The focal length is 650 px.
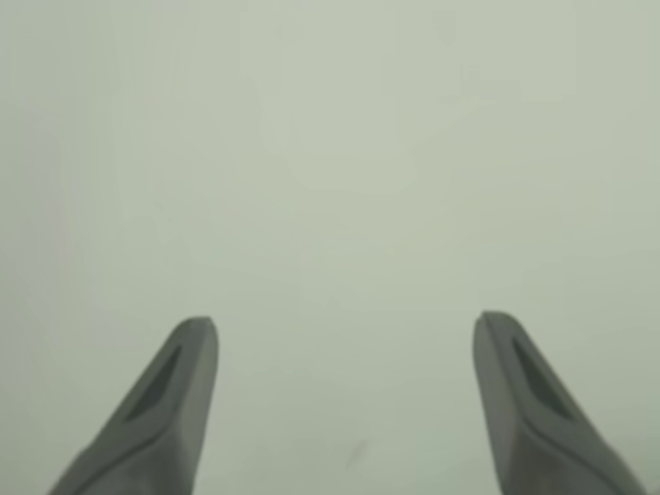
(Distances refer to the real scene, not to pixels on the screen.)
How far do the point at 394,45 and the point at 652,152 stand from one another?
24.0 cm

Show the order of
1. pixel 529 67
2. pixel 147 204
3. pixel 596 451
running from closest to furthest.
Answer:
pixel 596 451
pixel 529 67
pixel 147 204

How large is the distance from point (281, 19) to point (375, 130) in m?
0.128

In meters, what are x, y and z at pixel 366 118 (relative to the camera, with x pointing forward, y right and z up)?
(0.622, 0.033, 0.115)

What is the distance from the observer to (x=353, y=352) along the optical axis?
2.227ft

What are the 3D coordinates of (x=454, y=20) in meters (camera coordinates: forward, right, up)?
(0.589, 0.105, 0.188)

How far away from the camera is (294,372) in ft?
2.285

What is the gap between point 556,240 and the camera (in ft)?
2.008

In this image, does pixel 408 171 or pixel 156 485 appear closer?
pixel 156 485

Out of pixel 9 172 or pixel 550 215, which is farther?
pixel 9 172

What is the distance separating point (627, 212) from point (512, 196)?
0.332 ft

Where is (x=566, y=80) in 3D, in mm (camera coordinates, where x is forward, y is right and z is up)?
(581, 199, 138)

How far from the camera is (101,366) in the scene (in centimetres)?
74.0

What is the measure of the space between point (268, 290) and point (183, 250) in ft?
0.328

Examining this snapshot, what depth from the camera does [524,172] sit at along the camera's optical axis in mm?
604

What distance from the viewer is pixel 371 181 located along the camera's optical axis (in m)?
0.634

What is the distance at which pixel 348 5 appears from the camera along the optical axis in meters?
0.603

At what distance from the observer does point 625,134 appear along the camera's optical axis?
1.906 feet

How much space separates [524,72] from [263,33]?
23.2 centimetres

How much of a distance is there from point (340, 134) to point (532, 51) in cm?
17.6

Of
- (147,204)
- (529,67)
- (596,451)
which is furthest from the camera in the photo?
(147,204)

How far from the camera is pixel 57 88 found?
67.4cm
